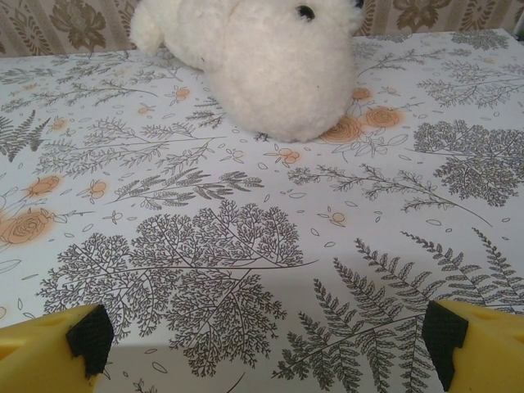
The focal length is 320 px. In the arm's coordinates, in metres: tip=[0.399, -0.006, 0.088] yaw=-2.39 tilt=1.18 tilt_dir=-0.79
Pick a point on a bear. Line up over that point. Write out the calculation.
Bear: pixel (262, 61)
Spot straight below the gripper: (278, 380)
Gap right in the picture ≈ 0.000 m
Gap up in the picture ≈ 0.159 m
Picture right, in the arm's axes = (cos(yaw), sin(yaw)) = (cos(-2.39), sin(-2.39)) = (-0.731, -0.683)
Picture up, in the arm's axes = (-sin(yaw), cos(yaw)) = (0.683, -0.731)
Move = gap right * picture right + gap up * picture up = 0.000 * (-0.731, -0.683) + 0.159 * (0.683, -0.731) = (0.109, -0.116) m
Goal = tip + move = (0.399, -0.006) + (0.109, -0.116) = (0.508, -0.122) m
Length of the move = sqrt(0.109^2 + (-0.116)^2) = 0.159 m
Lined up already (within 0.02 m)? 0.159 >= 0.02, so no
